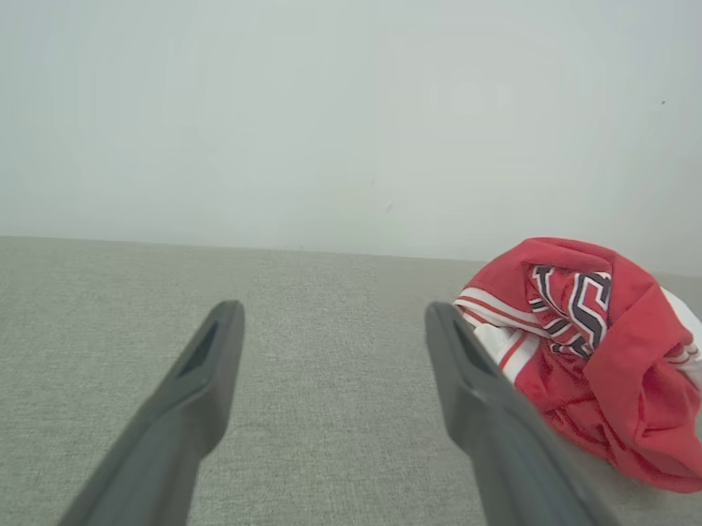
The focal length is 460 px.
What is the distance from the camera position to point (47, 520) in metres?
0.174

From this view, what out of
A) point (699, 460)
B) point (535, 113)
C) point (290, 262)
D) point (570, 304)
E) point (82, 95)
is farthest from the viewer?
point (535, 113)

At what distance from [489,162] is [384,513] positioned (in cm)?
57.3

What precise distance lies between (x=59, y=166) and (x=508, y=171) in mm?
613

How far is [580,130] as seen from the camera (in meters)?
0.692

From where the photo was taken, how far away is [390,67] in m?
0.595

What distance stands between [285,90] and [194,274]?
0.997 feet

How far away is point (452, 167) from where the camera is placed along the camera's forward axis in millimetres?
671

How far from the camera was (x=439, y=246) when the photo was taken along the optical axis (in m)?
0.720

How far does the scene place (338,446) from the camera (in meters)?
0.235

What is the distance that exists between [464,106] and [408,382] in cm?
46.5

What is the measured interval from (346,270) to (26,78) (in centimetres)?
43.6

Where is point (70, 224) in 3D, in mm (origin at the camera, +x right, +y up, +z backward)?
(-373, 52, -579)

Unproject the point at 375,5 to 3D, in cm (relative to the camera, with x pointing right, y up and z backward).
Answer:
(2.9, 30.6, -56.1)

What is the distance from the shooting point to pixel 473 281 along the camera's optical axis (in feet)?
1.120

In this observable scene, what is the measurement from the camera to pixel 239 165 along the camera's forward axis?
600 mm

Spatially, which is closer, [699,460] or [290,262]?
[699,460]

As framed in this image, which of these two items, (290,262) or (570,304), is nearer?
(570,304)

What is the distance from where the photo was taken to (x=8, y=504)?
6.93 inches

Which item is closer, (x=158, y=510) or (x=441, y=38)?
(x=158, y=510)

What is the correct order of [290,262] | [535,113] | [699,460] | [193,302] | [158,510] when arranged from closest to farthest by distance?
[158,510] → [699,460] → [193,302] → [290,262] → [535,113]

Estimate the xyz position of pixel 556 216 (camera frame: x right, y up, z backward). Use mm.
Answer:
(327, 73, -744)

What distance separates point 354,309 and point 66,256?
255 millimetres
